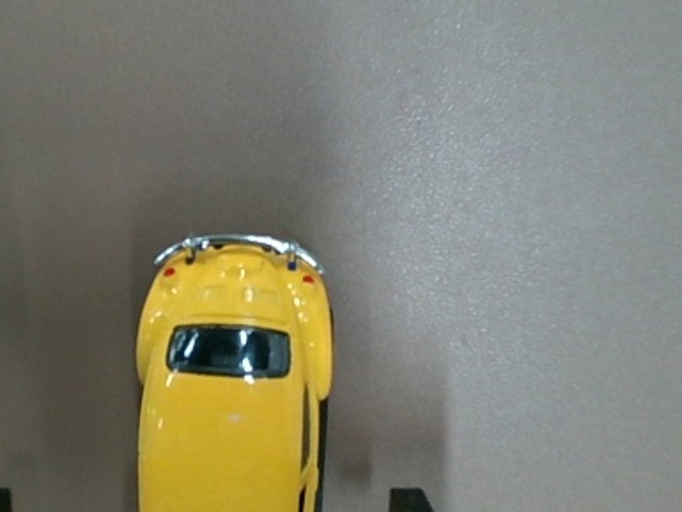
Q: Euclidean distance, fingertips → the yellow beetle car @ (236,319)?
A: 5.0 centimeters
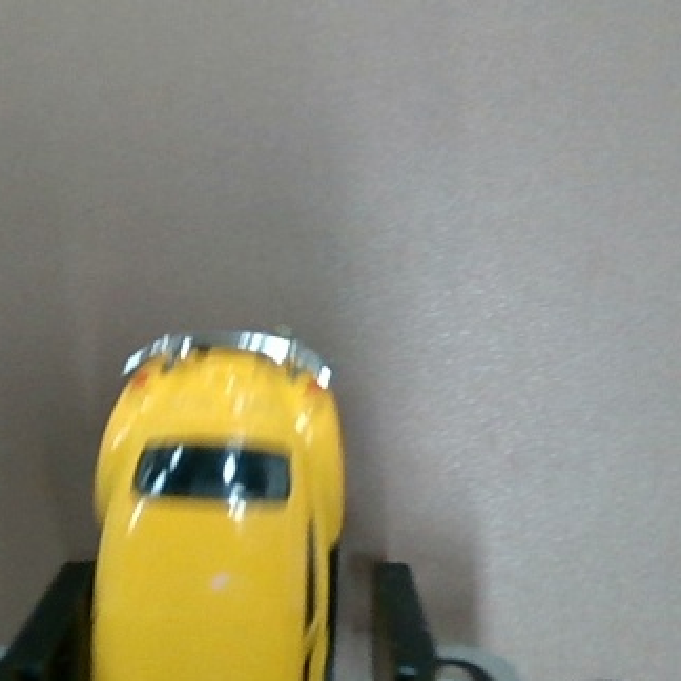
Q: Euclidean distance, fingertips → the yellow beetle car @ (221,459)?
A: 5.8 centimeters
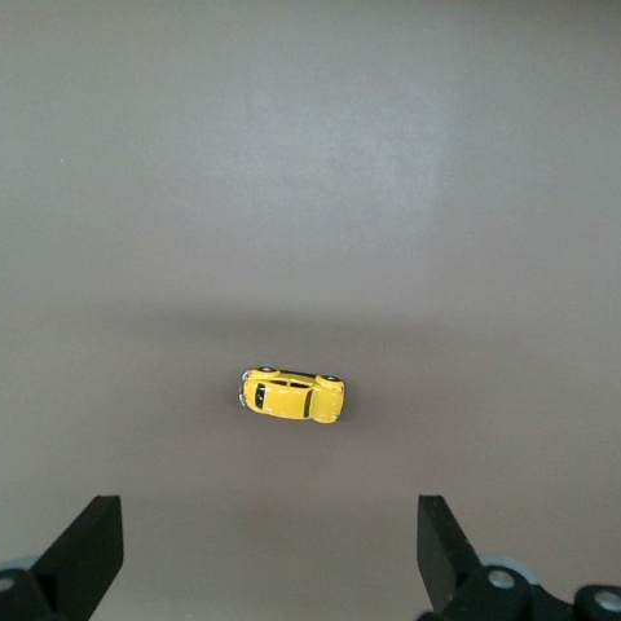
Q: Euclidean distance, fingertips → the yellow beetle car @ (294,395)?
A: 34.2 centimeters
